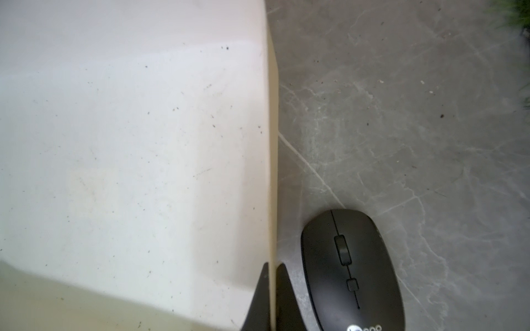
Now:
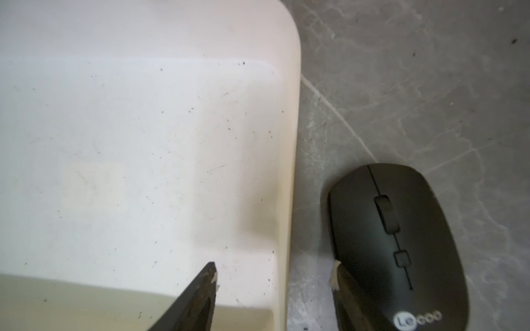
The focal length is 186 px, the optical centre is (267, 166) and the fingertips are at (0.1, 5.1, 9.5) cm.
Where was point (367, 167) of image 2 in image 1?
[330, 213]
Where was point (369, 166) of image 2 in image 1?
[332, 211]
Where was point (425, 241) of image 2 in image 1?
[370, 271]
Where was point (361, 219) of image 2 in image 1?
[324, 253]
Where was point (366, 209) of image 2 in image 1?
[328, 245]
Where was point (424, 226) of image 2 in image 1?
[370, 259]
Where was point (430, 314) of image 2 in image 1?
[373, 327]
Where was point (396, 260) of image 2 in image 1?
[348, 285]
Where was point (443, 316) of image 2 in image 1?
[383, 329]
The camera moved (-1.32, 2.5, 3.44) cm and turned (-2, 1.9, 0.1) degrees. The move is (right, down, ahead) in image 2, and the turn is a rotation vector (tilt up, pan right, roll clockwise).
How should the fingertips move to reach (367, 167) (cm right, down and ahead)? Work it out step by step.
In image 1: (330, 213)
Lens distortion: small
Without the rotation = (330, 213) rotated by (2, -1.9, -0.1) degrees = (323, 206)
Shift in x = 323 − 367 = -44 px
Pixels from centre = 323 − 267 = 56 px
Depth = (focal length × move right − pixels from centre × move ahead) ÷ shift = (186 × (-1.32) − 56 × 3.44) ÷ (-44) = (-245.52 − 192.64) ÷ (-44) = -438.16 ÷ (-44) = 10.0 cm
Right of the camera = (x − centre x) × depth ÷ focal length = (367 − 267) × 10.0 ÷ 186 = 5.4 cm
Down from the camera = (y − centre y) × depth ÷ focal length = (167 − 166) × 10.0 ÷ 186 = 0.1 cm
From the fingertips = (right, down, depth) − fingertips = (5.4, 0.1, 10.0) − (0.1, 5.1, 9.5) = (5.3, -5.0, 0.5) cm
Between the fingers? no
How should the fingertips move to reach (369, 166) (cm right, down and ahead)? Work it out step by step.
In image 1: (332, 211)
Lens distortion: small
Without the rotation = (332, 211) rotated by (2, -1.9, -0.1) degrees = (325, 204)
Shift in x = 325 − 369 = -44 px
Pixels from centre = 325 − 267 = 58 px
Depth = (focal length × move right − pixels from centre × move ahead) ÷ shift = (186 × (-1.32) − 58 × 3.44) ÷ (-44) = (-245.52 − 199.52) ÷ (-44) = -445.04 ÷ (-44) = 10.1 cm
Right of the camera = (x − centre x) × depth ÷ focal length = (369 − 267) × 10.1 ÷ 186 = 5.5 cm
Down from the camera = (y − centre y) × depth ÷ focal length = (166 − 166) × 10.1 ÷ 186 = 0.0 cm
From the fingertips = (right, down, depth) − fingertips = (5.5, 0.0, 10.1) − (0.1, 5.1, 9.5) = (5.4, -5.1, 0.6) cm
Between the fingers? no
